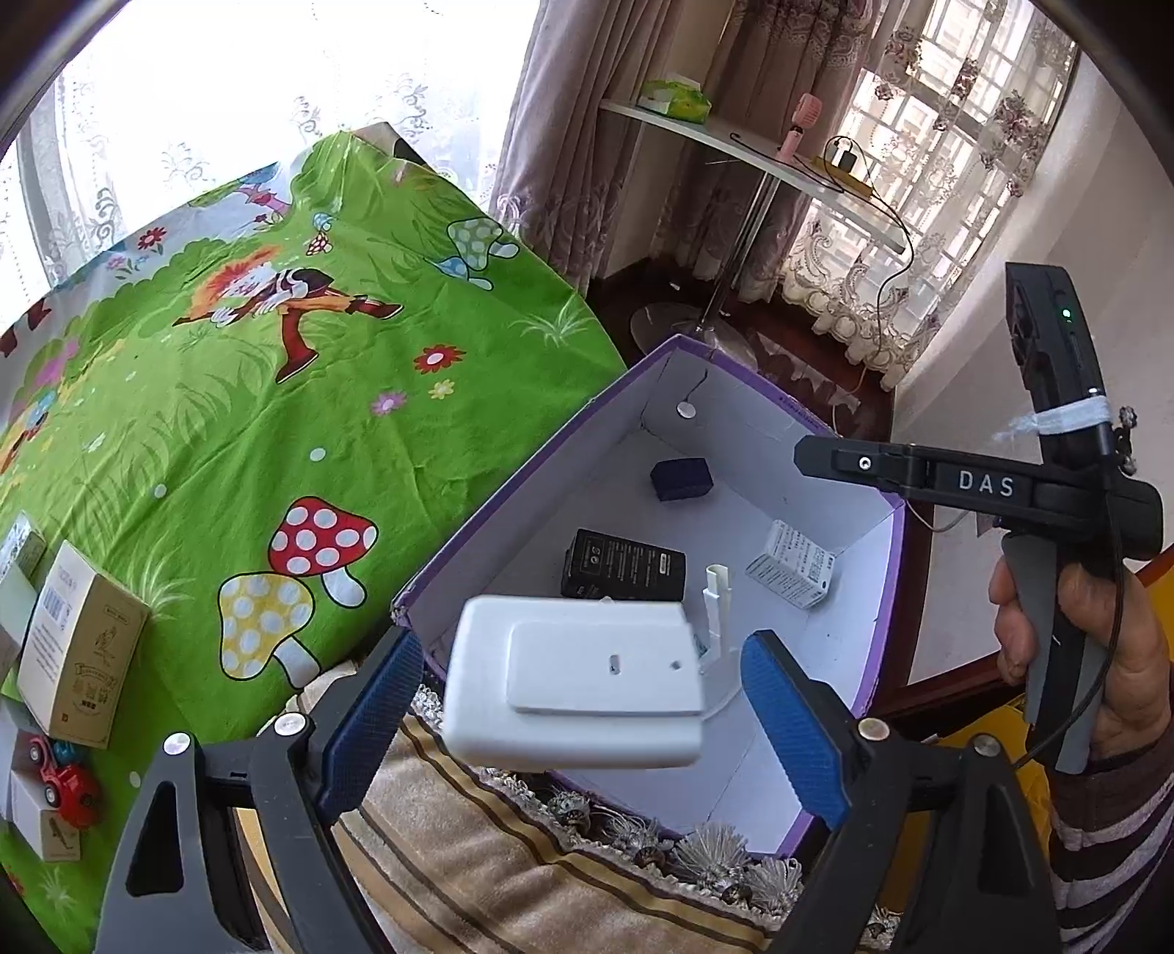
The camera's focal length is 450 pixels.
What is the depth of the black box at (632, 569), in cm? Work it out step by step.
Real span ≈ 8.8 cm
Edge pixels: (564, 562), (685, 575)
Span in pixels = √((685 - 564)² + (575 - 562)²) = 122 px
Distance from the camera = focal length · real span / span in pixels = 450 · 8.8 / 122 = 32.5 cm
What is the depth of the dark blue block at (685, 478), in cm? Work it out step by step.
Real span ≈ 5.5 cm
Edge pixels: (651, 483), (711, 475)
Span in pixels = √((711 - 651)² + (483 - 475)²) = 61 px
Distance from the camera = focal length · real span / span in pixels = 450 · 5.5 / 61 = 40.6 cm
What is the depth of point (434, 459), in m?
0.248
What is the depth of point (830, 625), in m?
0.323
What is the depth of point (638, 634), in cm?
10.3
